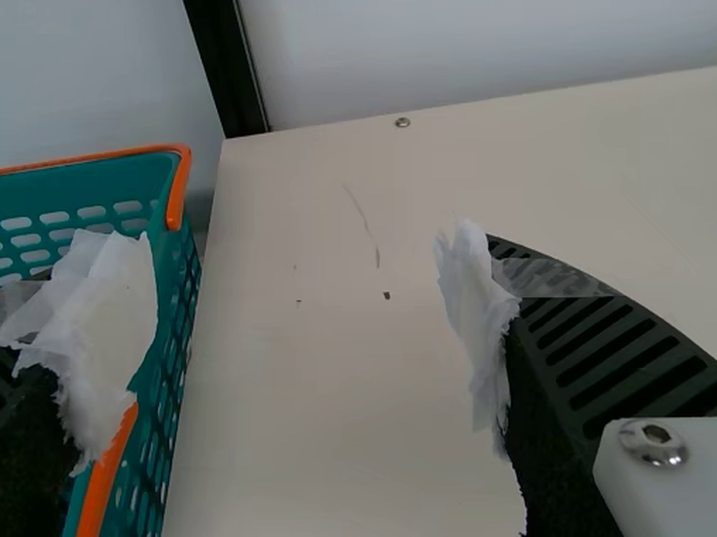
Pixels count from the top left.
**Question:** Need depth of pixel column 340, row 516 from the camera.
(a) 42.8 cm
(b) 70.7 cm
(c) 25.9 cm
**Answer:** (c)

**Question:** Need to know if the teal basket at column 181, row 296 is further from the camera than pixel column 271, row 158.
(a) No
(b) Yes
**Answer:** (a)

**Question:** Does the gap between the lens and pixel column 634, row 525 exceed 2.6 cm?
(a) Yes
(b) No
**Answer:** (a)

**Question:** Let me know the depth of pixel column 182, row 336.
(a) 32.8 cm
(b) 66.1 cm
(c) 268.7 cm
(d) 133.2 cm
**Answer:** (a)

